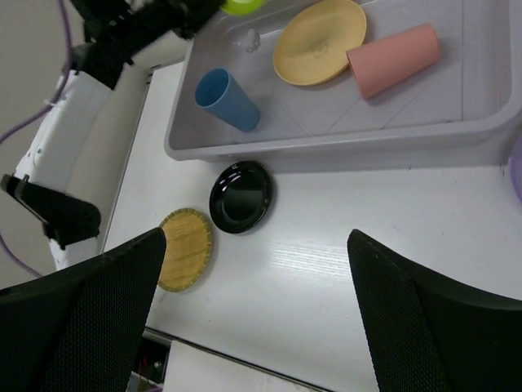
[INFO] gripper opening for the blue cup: 7.3 centimetres
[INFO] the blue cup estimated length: 14.3 centimetres
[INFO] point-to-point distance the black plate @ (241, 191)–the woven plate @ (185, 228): 15.8 centimetres
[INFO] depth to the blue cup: 63.2 centimetres
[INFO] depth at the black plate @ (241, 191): 65.1 centimetres
